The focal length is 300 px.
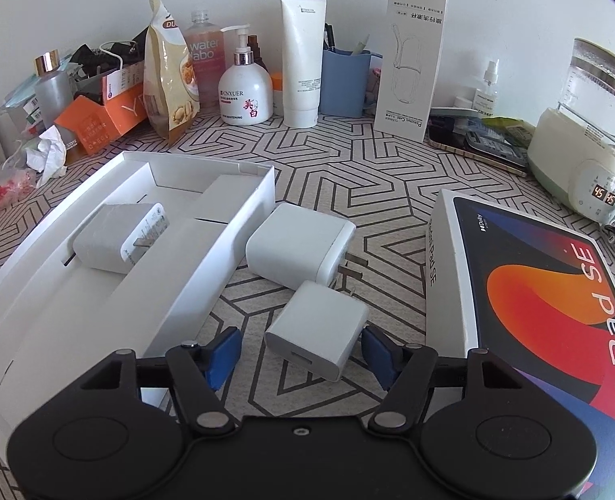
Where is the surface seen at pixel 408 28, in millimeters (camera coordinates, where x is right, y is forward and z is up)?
(125, 281, 275)

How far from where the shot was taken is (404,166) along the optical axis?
325mm

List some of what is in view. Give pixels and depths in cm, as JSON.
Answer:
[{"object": "larger white charger", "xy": [299, 243], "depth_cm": 18.3}, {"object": "small white charger", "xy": [317, 332], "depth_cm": 14.1}]

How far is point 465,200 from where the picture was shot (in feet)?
0.676

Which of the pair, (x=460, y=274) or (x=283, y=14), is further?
(x=283, y=14)

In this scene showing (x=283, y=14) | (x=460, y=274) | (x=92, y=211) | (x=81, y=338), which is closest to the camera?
(x=81, y=338)

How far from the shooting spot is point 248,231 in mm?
208

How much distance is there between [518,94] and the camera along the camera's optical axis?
0.376 metres

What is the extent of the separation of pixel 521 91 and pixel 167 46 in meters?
0.548

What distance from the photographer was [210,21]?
1.264ft

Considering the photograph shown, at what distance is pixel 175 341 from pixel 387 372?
0.349 ft

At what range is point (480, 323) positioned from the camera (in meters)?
0.130

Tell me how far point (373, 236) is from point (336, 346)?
12.0cm

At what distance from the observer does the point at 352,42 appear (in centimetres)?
39.0

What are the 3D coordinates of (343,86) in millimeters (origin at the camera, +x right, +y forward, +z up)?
(54, 393, 240)

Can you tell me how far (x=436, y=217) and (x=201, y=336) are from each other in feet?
0.606

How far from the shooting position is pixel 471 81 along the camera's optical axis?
0.393 metres

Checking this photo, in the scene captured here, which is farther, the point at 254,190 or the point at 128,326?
the point at 254,190
